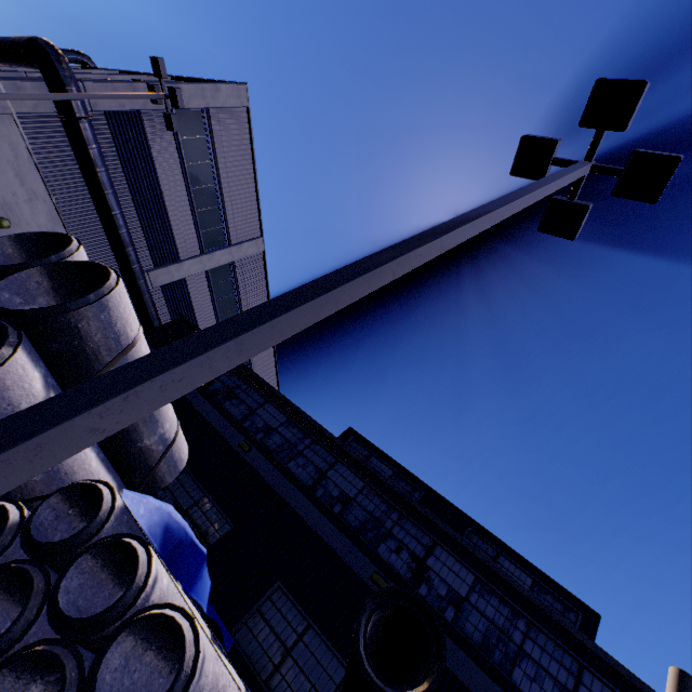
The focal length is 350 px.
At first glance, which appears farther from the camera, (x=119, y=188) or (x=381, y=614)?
(x=119, y=188)

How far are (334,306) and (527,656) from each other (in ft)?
34.5

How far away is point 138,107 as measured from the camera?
14.9m

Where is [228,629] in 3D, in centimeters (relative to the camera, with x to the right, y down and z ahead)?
(-277, 669, 816)

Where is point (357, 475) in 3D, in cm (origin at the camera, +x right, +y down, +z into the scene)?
(38, 430, 1152)

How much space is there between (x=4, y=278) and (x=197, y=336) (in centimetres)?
717

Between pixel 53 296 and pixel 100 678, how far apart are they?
6643mm

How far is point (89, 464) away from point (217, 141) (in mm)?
17562

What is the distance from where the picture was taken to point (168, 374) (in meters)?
1.51

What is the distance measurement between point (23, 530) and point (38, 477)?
52.0 inches

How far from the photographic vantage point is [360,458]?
38.5 ft

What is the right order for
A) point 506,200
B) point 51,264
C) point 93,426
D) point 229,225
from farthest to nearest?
point 229,225, point 51,264, point 506,200, point 93,426

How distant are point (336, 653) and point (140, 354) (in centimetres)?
805

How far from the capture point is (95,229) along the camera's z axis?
626 inches

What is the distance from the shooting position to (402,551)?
9.79 m

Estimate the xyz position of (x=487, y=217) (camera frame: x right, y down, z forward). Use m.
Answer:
(1.41, -1.28, 3.46)

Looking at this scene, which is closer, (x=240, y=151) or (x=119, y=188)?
(x=119, y=188)

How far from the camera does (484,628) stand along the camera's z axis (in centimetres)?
851

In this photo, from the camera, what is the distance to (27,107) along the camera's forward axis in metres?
12.5

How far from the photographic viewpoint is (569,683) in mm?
7797

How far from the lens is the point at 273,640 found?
321 inches

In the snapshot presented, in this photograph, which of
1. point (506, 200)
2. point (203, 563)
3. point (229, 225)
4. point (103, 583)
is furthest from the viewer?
point (229, 225)

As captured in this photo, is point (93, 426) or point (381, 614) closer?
point (93, 426)
